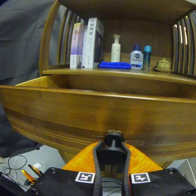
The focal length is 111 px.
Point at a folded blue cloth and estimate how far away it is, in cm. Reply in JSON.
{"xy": [114, 65], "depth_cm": 43.7}
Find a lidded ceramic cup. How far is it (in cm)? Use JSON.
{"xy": [164, 64], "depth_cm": 46.7}
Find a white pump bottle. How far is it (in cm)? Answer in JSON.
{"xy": [115, 49], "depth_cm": 46.5}
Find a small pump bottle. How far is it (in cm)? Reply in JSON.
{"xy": [136, 57], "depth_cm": 46.0}
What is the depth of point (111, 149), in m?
0.11
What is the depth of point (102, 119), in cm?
13.6
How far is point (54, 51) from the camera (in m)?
0.70
